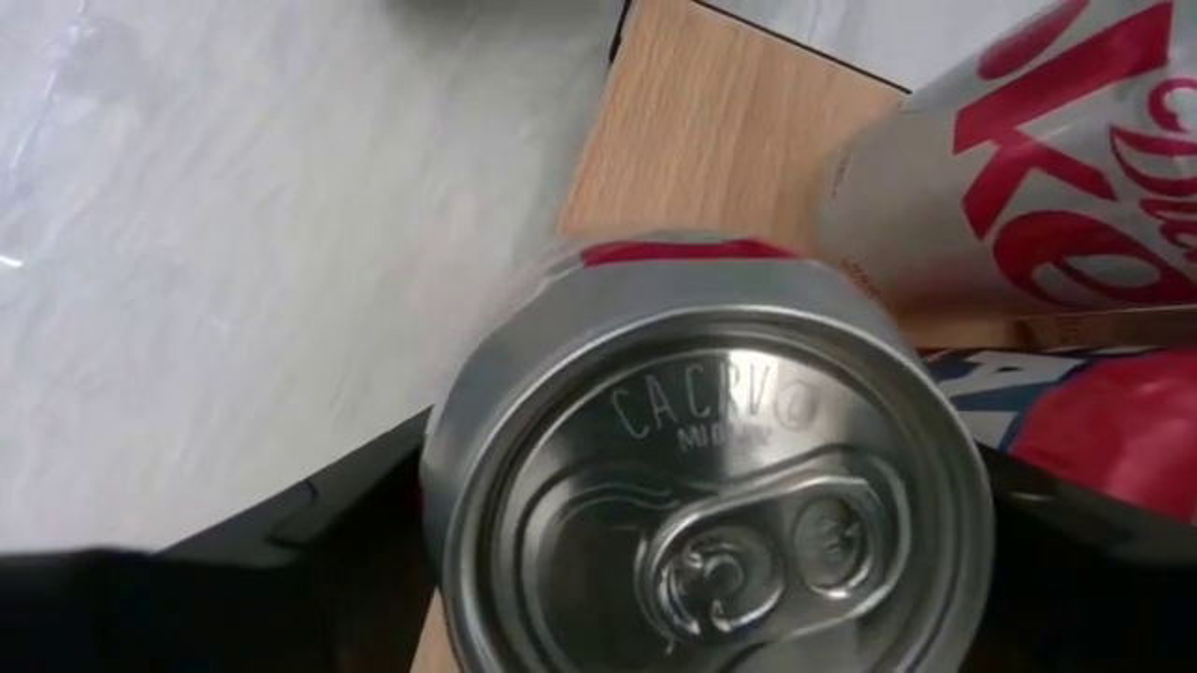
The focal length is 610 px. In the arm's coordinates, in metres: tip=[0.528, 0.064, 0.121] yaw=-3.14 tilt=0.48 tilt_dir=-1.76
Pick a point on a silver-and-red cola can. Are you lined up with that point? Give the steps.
Silver-and-red cola can: at (707, 505)
Going straight down, the gripper lands at: (652, 441)
Offset right in the picture ~ -0.003 m
Offset up in the picture ~ -0.003 m
Picture right, in the arm's axes = (cos(yaw), sin(yaw)) = (cos(-3.14), sin(-3.14)) = (-1.000, -0.002)
Picture up, in the arm's axes = (-sin(yaw), cos(yaw)) = (0.002, -1.000)
Move = offset right * picture right + offset up * picture up = -0.003 * (-1.000, -0.002) + (-0.003) * (0.002, -1.000) = (0.003, 0.003) m
Target = tip + move = (0.528, 0.064) + (0.003, 0.003) = (0.531, 0.067) m
Length of the move = sqrt(0.003**2 + 0.003**2) = 0.004 m
Lined up (within 0.02 m)? 0.004 < 0.02, so yes
